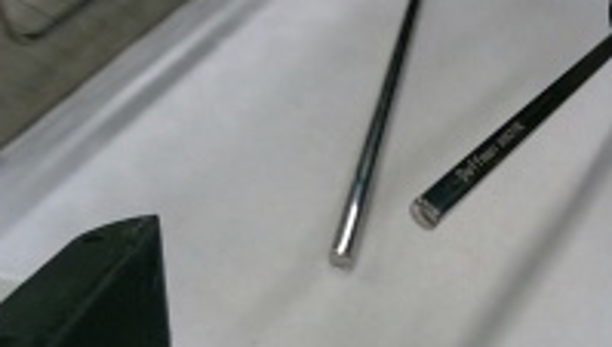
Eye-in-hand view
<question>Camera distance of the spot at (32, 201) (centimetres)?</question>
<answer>21.4cm</answer>
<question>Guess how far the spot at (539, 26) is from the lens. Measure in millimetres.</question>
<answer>276mm</answer>
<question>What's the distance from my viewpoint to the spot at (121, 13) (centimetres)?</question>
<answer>24.2cm</answer>
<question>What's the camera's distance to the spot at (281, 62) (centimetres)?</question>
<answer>25.6cm</answer>
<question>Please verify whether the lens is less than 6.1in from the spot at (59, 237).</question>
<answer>nope</answer>
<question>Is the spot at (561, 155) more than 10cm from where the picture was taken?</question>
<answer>yep</answer>
